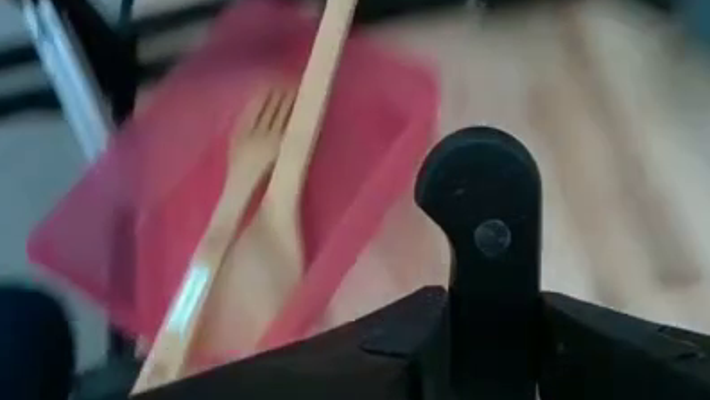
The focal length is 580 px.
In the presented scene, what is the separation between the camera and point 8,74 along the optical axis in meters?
0.565

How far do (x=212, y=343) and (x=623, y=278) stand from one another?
27.6 centimetres

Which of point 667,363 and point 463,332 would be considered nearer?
point 667,363

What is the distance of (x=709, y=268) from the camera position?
14.20 inches

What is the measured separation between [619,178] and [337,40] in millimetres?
228

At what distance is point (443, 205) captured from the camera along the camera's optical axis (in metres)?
0.096

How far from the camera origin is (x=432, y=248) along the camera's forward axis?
415 mm

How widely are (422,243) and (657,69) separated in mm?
237

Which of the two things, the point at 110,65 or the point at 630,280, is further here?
the point at 110,65

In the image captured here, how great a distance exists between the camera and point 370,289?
1.353 feet

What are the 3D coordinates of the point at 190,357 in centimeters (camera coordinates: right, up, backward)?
(-9.6, -9.5, -36.2)

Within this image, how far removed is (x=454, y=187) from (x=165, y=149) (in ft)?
1.337

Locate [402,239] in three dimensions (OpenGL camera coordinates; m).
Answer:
(0.036, -0.029, -0.423)

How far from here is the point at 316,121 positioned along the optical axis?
0.419 metres

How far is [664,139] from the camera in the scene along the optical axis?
1.342ft

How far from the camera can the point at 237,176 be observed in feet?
1.400

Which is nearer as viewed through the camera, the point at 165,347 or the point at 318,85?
the point at 165,347

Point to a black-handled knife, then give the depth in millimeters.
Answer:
(477, 232), 97 millimeters
